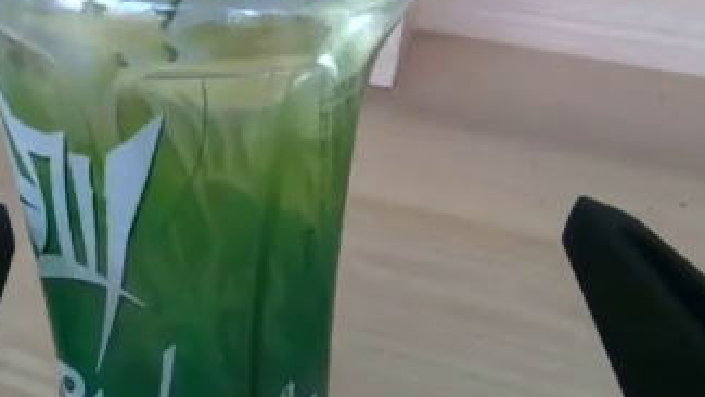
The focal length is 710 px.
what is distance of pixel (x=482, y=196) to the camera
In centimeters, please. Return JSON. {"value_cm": 35.9}
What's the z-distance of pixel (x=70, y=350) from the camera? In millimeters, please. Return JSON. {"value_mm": 124}
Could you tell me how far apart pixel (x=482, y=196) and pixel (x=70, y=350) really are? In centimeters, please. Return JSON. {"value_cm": 26.3}
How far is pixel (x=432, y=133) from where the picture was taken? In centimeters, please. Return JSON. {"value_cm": 41.0}
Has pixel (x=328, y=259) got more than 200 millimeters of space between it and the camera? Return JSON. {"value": false}
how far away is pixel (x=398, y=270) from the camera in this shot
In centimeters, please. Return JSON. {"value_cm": 30.3}
